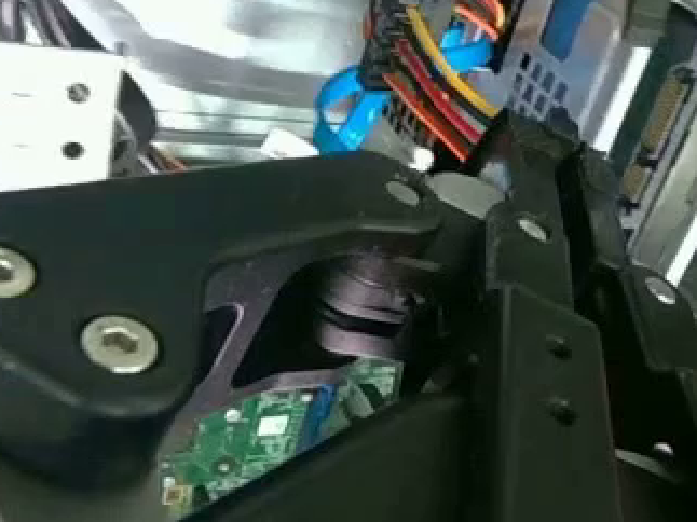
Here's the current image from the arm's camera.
estimated depth of the spot at (x=531, y=445):
7.4 cm
estimated 3D distance, the spot at (x=501, y=87) to the spot at (x=486, y=410):
18.5 cm
the spot at (x=134, y=210) distance to camera:
8.9 cm
the spot at (x=383, y=177) depth value:
11.3 cm
camera-to-spot at (x=434, y=434) distance:
8.3 cm
the spot at (x=257, y=70) z distance from camera:
33.1 cm
